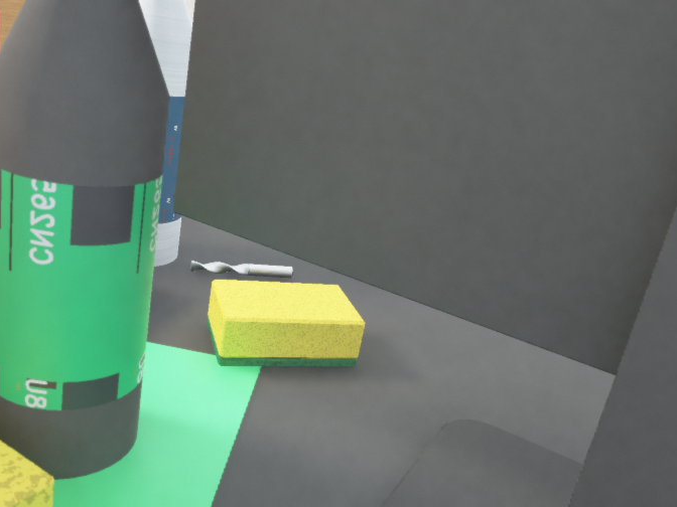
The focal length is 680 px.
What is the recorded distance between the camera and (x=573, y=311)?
0.308m

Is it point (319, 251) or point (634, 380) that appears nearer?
point (634, 380)

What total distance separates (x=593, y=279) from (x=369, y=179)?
11.6cm

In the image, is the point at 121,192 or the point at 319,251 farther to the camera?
the point at 319,251

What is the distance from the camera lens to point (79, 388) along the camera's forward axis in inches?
12.50

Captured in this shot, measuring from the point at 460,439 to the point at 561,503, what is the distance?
0.221ft

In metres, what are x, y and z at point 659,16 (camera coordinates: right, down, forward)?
(0.126, -0.093, 0.267)

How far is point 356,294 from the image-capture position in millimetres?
623

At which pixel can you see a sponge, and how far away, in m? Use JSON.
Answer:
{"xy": [283, 324], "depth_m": 0.460}

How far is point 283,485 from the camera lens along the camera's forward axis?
1.181 ft

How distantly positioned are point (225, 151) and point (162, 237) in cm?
23.7

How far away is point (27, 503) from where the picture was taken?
27.0 cm

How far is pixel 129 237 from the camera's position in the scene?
0.306 m

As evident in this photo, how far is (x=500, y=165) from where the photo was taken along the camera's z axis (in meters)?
0.309

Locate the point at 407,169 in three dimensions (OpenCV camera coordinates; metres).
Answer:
(0.034, -0.041, 0.331)

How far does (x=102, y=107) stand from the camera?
275mm

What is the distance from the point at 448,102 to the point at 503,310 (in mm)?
101
